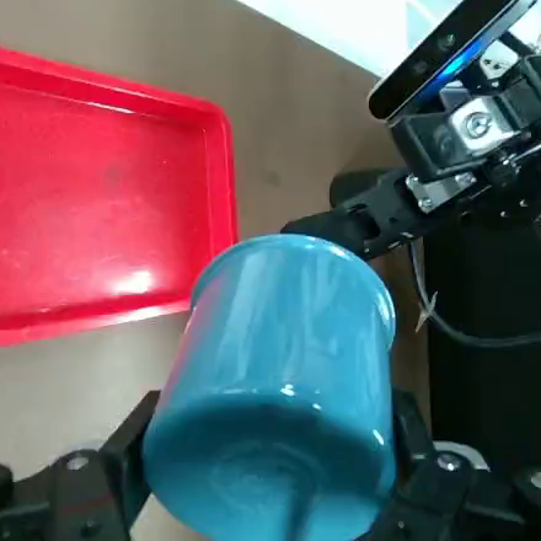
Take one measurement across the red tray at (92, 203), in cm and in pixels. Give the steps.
Physical span: about 25.5 cm
Opposite edges: (82, 71), (99, 326)
Span in the image = sqrt((99 - 82)^2 + (326 - 71)^2) = 256 px
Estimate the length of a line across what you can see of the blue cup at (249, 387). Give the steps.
Physical span: about 6.1 cm
Opposite edges: (165, 387), (390, 387)
Span in the image = 390 - 165 = 225 px
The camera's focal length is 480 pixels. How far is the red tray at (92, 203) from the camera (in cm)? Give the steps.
Distance = focal length * physical span / span in the image = 480 * 25.5 / 256 = 47.8 cm
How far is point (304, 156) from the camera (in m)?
0.821
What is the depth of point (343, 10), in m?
0.902
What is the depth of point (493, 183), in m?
0.246
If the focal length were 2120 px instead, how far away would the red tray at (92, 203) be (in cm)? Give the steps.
Distance = focal length * physical span / span in the image = 2120 * 25.5 / 256 = 211.2 cm
